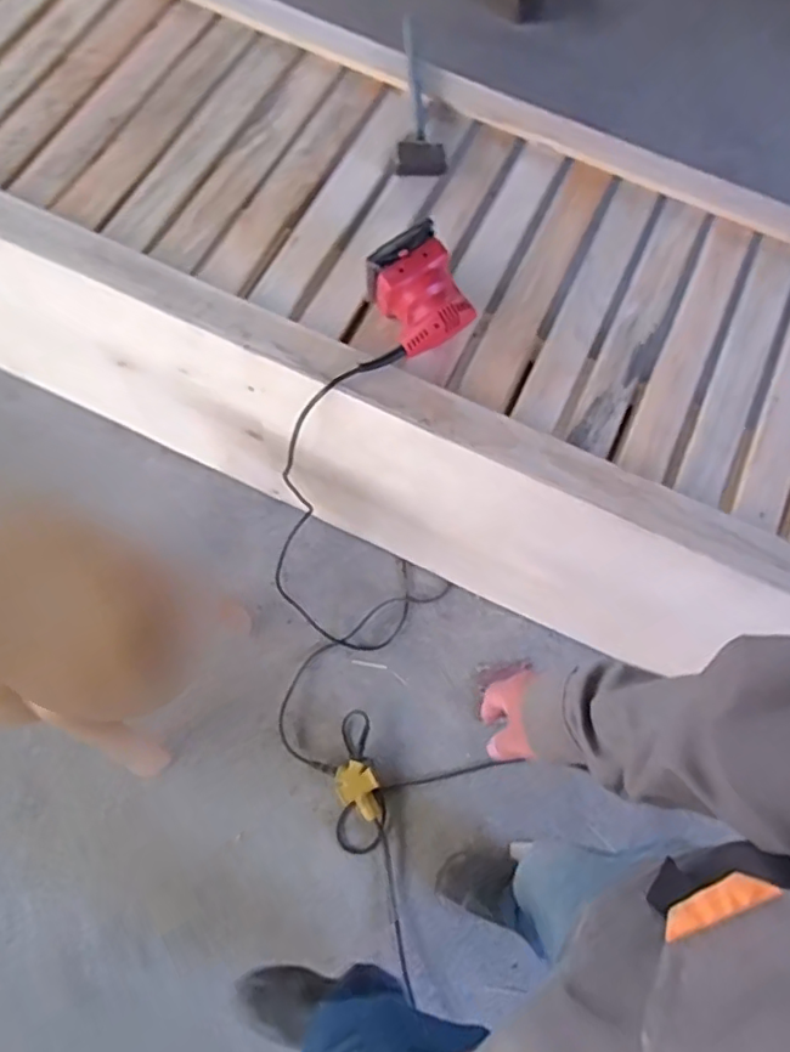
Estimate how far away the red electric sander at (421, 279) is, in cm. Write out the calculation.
Edges: (390, 239), (443, 344)
Real size ≈ 15.2 cm
Size in the image = √((443 - 390)² + (344 - 239)²) = 118 px
Focal length ≈ 680 px
Depth = focal length · real size / size in the image = 680 · 15.2 / 118 = 87.6 cm
